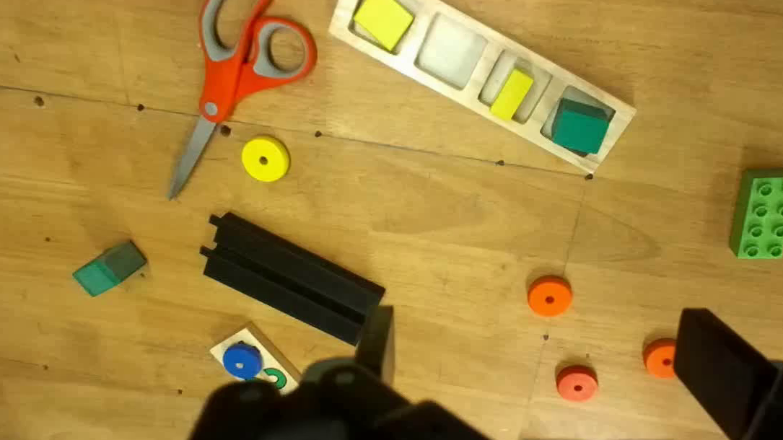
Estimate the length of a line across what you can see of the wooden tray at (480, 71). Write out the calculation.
True size ≈ 5.3 cm
Edge pixels: (460, 104), (499, 32)
Size in pixels = √((499 - 460)² + (104 - 32)²) = 82 px
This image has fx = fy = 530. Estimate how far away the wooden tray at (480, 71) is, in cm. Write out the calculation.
Depth = focal length × true size / size in pixels = 530 × 5.3 / 82 = 34.3 cm
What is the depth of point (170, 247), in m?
0.486
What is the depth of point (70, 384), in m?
0.589
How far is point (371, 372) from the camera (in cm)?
12.0
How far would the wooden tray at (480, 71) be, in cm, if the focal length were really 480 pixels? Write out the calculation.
Depth = focal length × true size / size in pixels = 480 × 5.3 / 82 = 31.0 cm
